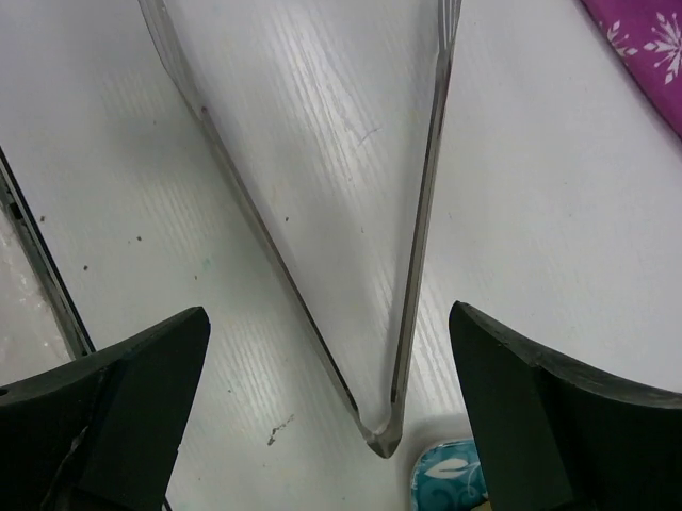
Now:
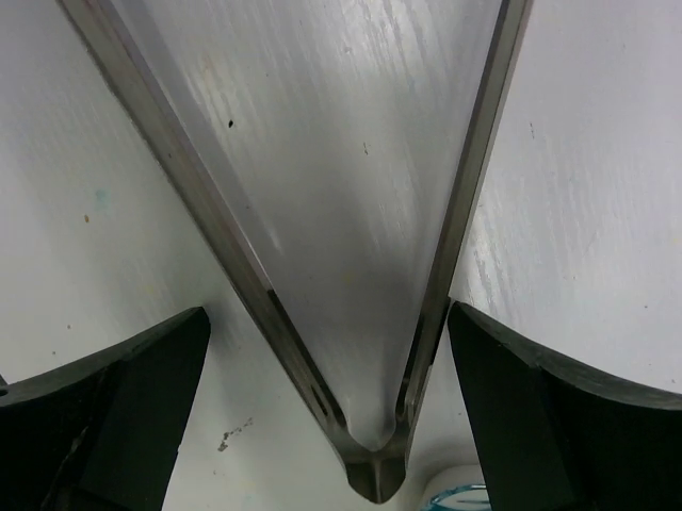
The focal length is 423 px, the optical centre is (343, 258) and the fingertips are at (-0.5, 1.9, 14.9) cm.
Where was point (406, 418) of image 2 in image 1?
[398, 403]
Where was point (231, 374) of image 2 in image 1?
[279, 380]
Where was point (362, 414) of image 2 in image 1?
[369, 405]
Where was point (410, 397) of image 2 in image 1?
[399, 387]
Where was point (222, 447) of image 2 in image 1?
[270, 442]
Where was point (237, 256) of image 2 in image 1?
[291, 287]
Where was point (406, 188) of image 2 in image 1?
[385, 254]
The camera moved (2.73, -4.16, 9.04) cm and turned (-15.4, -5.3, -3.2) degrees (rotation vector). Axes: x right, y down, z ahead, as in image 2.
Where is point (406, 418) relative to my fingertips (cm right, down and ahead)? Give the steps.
Match in image 1: (398, 403)
Lens distortion: small
With the camera's turn undone = (398, 403) rotated by (15.4, 5.3, 3.2) degrees = (430, 289)
Shift in y = 289 - 418 = -129 px
Pixels from centre = 289 - 258 = 31 px
Depth = (focal length * move down - pixels from centre * move ahead) / shift = (423 * (-4.16) - 31 * 9.04) / (-129) = (-1759.68 - 280.24) / (-129) = -2039.92 / (-129) = 15.8 cm
Right of the camera = (x - centre x) * depth / focal length = (406 - 343) * 15.8 / 423 = 2.4 cm
Down from the camera = (y - centre y) * depth / focal length = (418 - 258) * 15.8 / 423 = 6.0 cm
Offset = (right, down, depth) - fingertips = (2.4, 6.0, 15.8) - (-0.5, 1.9, 14.9) = (2.9, 4.1, 0.9) cm
Would the fingertips close on that exact spot? no
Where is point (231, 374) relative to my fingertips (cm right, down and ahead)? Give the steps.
Match in image 1: (279, 380)
Lens distortion: small
With the camera's turn undone = (279, 380) rotated by (15.4, 5.3, 3.2) degrees = (317, 260)
Shift in y = 260 - 374 = -114 px
Pixels from centre = 260 - 258 = 2 px
Depth = (focal length * move down - pixels from centre * move ahead) / shift = (423 * (-4.16) - 2 * 9.04) / (-114) = (-1759.68 - 18.08) / (-114) = -1777.76 / (-114) = 15.6 cm
Right of the camera = (x - centre x) * depth / focal length = (231 - 343) * 15.6 / 423 = -4.1 cm
Down from the camera = (y - centre y) * depth / focal length = (374 - 258) * 15.6 / 423 = 4.3 cm
Offset = (right, down, depth) - fingertips = (-4.1, 4.3, 15.6) - (-0.5, 1.9, 14.9) = (-3.6, 2.4, 0.7) cm
Would the fingertips close on that exact spot? no
